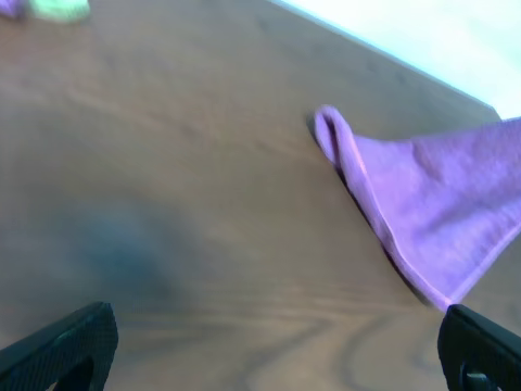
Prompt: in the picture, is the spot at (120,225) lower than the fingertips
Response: No.

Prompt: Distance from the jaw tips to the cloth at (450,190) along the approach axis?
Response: The axial distance from the jaws to the cloth at (450,190) is 31.6cm.

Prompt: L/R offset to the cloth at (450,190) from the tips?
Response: To line the gripper up with the cloth at (450,190), it needs to move 21.4cm right.

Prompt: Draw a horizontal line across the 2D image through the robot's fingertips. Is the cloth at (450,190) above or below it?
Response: In the 2D image, the cloth at (450,190) is above the robot's fingertips.

